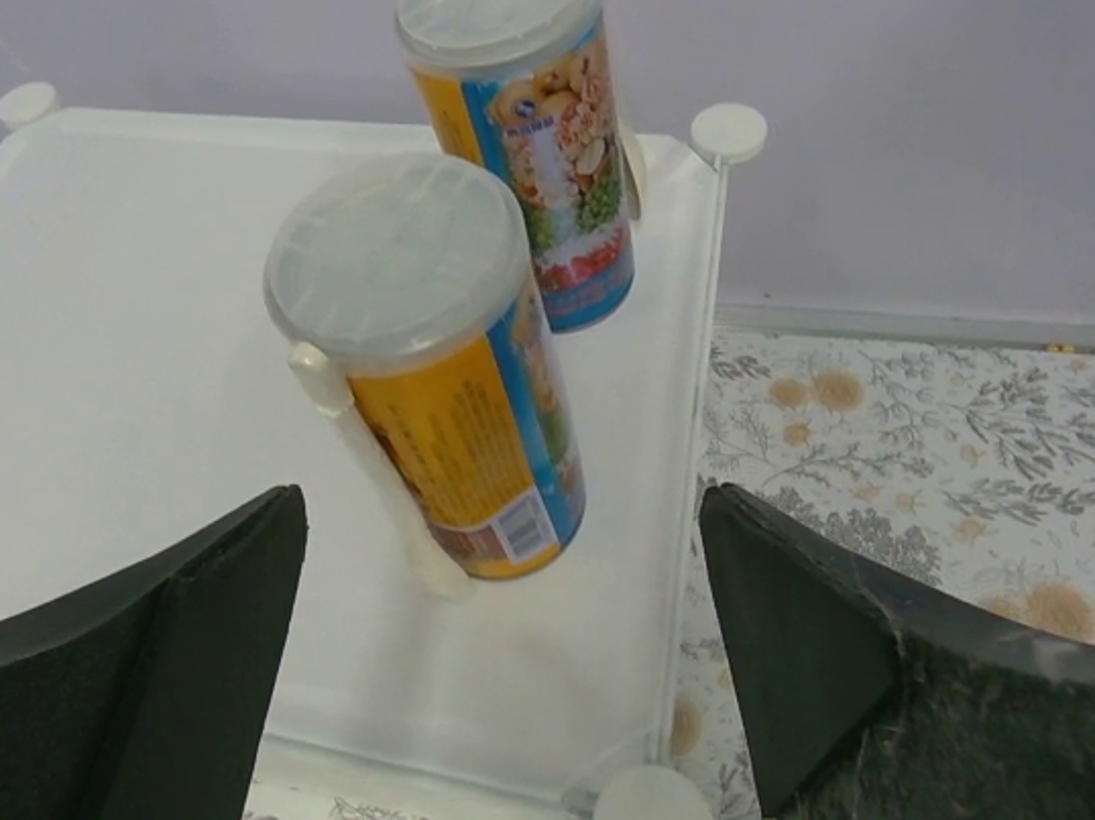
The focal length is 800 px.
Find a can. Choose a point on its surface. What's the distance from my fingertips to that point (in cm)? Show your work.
Where the fingertips would meet: at (504, 499), depth ~ 14.9 cm
Can: at (497, 13), depth ~ 23.4 cm
Ahead = object depth - fingertip depth = 23.4 - 14.9 = 8.5 cm
Right of the fingertips ~ -0.2 cm
Down from the fingertips ~ -13.3 cm
Distance = sqrt(ahead**2 + right**2 + down**2) = sqrt(8.5**2 + (-0.2)**2 + (-13.3)**2) = 15.8 cm
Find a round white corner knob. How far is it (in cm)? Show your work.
Location: (729, 135)
Edge pixels: (690, 135), (766, 135)
Apparent size = 766 - 690 = 76 px
Real size ~ 3.5 cm
Distance = focal length * real size / apparent size = 800 * 3.5 / 76 = 36.8 cm
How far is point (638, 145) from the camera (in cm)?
36.0
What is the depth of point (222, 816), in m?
0.106
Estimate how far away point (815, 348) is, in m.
0.675
